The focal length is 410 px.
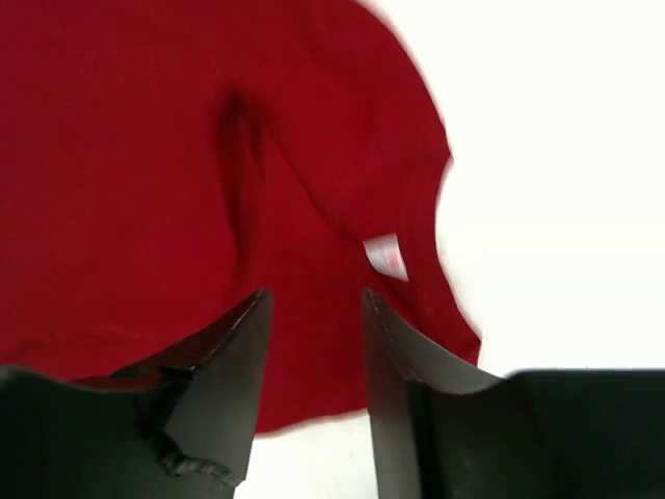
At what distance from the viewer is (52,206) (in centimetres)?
27.7

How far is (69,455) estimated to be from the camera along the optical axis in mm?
42

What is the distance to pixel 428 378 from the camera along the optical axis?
72mm

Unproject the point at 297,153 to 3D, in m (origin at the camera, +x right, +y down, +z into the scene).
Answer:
(-0.024, -0.069, 0.273)

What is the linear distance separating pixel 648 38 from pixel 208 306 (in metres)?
0.35

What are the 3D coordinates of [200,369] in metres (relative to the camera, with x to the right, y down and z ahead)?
(-0.025, 0.022, 0.077)

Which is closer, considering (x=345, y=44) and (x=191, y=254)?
(x=345, y=44)

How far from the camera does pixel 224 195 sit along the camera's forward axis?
27.6 centimetres

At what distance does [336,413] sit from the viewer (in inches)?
12.02

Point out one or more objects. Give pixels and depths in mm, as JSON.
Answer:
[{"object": "small pale label", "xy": [384, 255], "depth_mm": 284}]

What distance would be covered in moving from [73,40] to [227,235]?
15.9cm

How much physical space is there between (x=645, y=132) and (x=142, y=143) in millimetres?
343

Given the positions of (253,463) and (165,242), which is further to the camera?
(253,463)

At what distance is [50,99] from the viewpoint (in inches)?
10.47

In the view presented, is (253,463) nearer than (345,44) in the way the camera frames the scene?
No

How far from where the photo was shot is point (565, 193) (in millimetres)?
282

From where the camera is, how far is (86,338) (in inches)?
11.43

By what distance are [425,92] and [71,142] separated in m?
0.24
